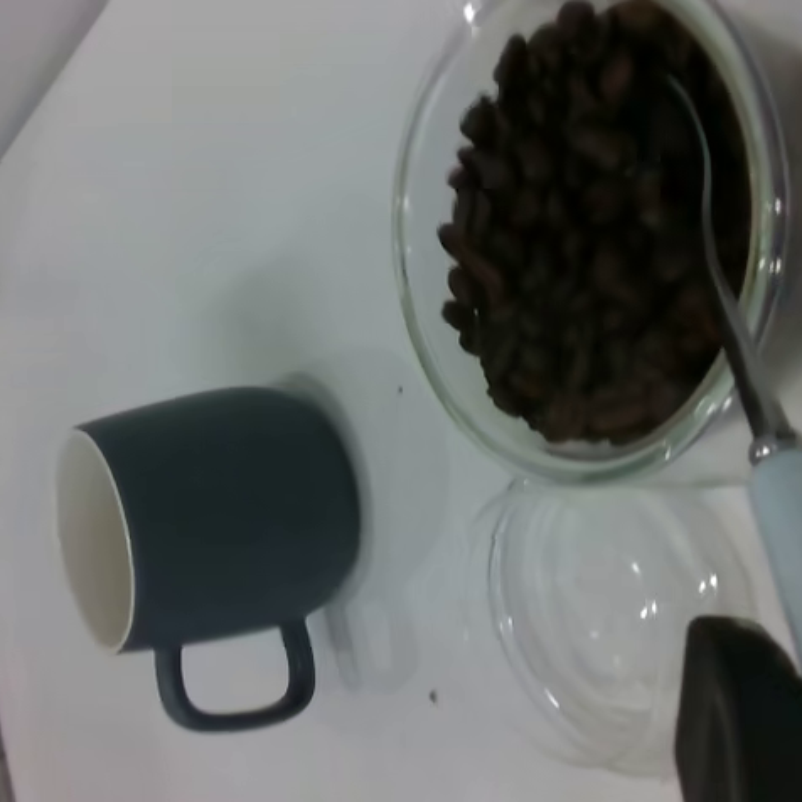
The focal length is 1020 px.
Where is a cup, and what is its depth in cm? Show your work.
Pixel: (209, 513)
Opposite edges: (182, 399), (254, 726)
Apparent span = sqrt((254 - 182)^2 + (726 - 399)^2) = 335 px
True span: about 11.7 cm
Distance = focal length * true span / apparent span = 1020 * 11.7 / 335 = 35.6 cm
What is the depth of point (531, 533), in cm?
29.2
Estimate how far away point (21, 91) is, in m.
0.58
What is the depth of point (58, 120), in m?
0.55
